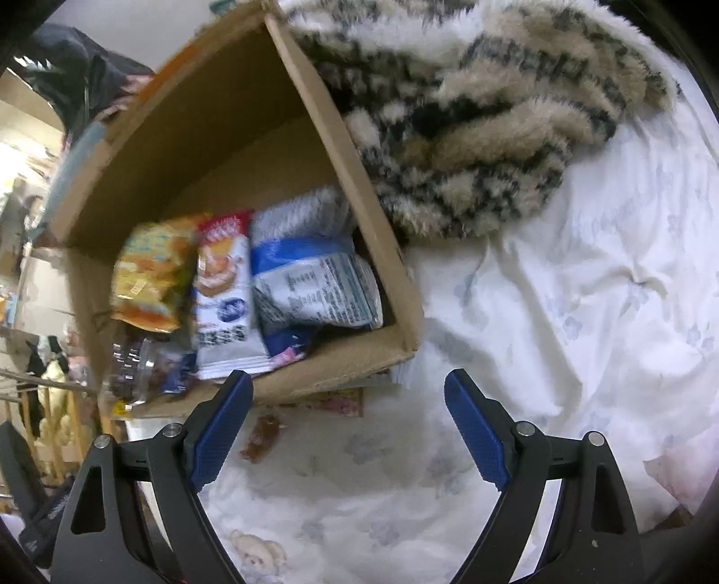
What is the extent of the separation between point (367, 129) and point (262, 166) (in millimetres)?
90

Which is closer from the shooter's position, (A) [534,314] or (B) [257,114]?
(A) [534,314]

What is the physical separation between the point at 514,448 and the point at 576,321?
10.7 cm

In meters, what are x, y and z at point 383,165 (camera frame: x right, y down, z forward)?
(0.022, -0.085, 0.161)

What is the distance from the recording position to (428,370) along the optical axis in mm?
162

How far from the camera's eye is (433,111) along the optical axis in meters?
0.12

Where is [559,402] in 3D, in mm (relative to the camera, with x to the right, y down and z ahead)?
(119, 59, 115)

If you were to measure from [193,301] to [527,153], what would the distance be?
0.23 meters

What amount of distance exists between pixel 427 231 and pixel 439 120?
0.07 metres

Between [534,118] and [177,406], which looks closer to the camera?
[534,118]

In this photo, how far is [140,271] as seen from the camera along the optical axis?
160mm

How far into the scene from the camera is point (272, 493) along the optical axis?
18.3cm

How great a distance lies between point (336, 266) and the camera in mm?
158

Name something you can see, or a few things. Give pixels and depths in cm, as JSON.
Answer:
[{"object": "cardboard box", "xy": [252, 126], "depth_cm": 17.9}]

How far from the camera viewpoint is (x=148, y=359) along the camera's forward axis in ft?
0.56

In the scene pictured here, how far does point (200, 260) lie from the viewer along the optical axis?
0.16 meters

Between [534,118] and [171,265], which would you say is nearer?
[534,118]

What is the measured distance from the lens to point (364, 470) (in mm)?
163
